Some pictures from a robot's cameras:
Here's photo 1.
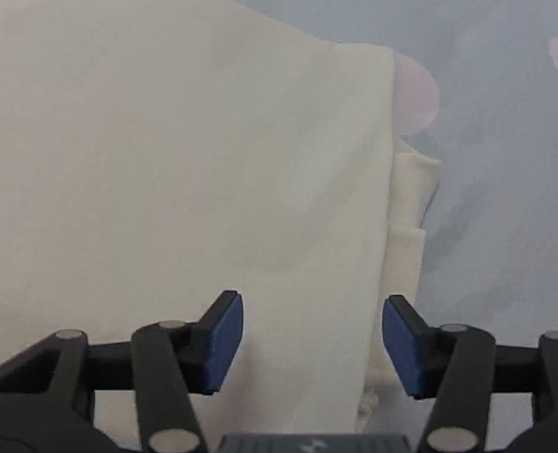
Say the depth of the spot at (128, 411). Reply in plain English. Around 188 mm.
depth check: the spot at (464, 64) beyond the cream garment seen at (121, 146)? yes
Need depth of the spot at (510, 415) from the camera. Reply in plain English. 210 mm from the camera.
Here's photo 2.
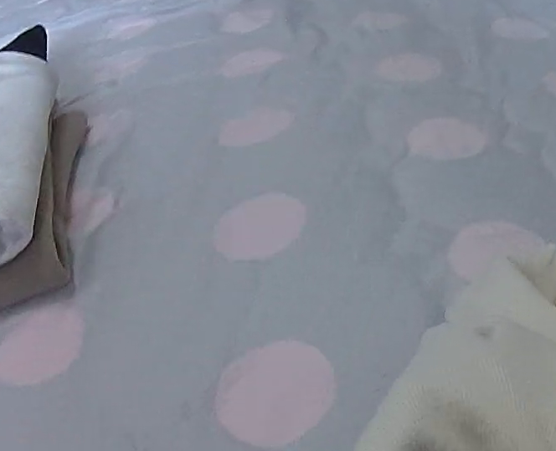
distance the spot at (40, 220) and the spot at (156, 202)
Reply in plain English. It comes to 104 mm.
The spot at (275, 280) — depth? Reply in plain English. That's 428 mm.
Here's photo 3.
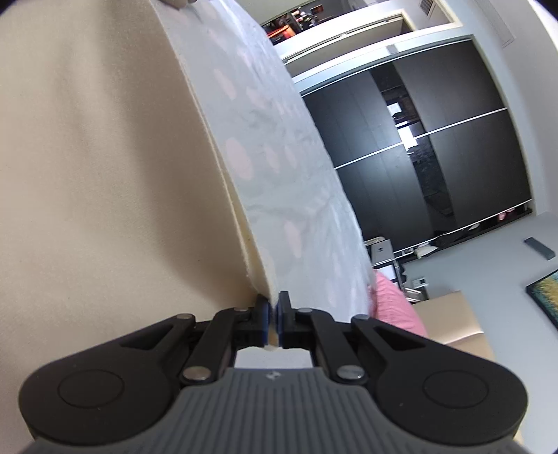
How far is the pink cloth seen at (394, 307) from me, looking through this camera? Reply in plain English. Approximately 921 mm.
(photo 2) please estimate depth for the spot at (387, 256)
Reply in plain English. It's 430 mm away.
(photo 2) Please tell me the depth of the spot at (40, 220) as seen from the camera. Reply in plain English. Roughly 459 mm from the viewpoint.
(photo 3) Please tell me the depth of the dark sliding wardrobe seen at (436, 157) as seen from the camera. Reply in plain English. Looks like 1897 mm.
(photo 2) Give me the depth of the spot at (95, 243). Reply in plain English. The depth is 497 mm.
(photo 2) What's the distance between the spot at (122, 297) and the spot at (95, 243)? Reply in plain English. It comes to 75 mm.
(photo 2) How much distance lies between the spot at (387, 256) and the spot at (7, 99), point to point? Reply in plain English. Close to 365 mm.
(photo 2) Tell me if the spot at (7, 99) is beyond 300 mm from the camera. yes
